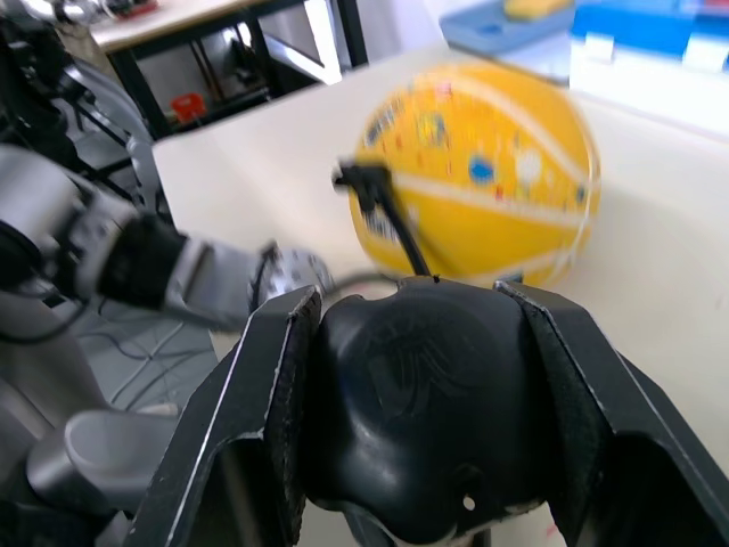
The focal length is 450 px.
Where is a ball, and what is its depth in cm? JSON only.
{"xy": [486, 148], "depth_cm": 24.5}
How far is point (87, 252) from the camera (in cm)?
26.5
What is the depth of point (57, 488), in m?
0.371
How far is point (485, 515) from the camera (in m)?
0.063
